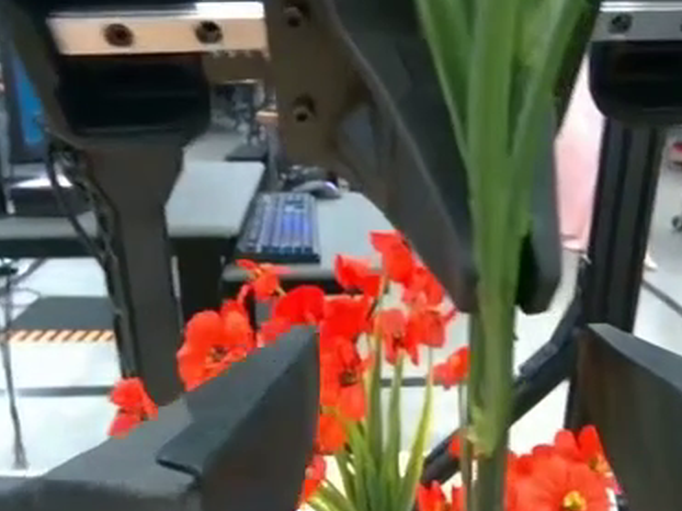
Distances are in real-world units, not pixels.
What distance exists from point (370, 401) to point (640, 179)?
0.887 feet

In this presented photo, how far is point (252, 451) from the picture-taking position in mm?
73

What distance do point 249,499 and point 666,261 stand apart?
4331 mm

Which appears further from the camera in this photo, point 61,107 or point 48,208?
point 48,208

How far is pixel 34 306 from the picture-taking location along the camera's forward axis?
10.388 ft

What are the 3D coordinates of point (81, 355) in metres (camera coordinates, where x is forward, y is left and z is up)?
(2.676, 1.110, -0.432)

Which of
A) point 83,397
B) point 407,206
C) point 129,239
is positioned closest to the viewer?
point 407,206

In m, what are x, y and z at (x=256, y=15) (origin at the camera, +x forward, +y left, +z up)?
(0.139, 0.019, 0.055)

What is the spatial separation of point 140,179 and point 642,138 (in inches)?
13.78

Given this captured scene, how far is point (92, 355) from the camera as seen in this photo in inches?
105.33

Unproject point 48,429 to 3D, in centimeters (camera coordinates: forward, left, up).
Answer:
(219.1, 102.3, -61.3)

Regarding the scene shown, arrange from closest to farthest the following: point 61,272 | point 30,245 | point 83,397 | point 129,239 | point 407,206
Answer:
point 407,206
point 129,239
point 30,245
point 83,397
point 61,272

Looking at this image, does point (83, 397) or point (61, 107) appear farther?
point (83, 397)

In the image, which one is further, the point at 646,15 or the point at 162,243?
the point at 162,243

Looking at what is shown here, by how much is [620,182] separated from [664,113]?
0.27m

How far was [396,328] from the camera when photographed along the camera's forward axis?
0.27m

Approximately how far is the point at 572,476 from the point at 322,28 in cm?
18.5

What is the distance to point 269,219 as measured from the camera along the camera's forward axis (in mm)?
1279

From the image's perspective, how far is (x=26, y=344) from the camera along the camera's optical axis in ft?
9.16

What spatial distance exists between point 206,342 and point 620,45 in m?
0.18

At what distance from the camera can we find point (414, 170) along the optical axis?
101 millimetres

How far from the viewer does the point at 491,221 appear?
0.09 meters

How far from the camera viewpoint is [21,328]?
9.597 ft
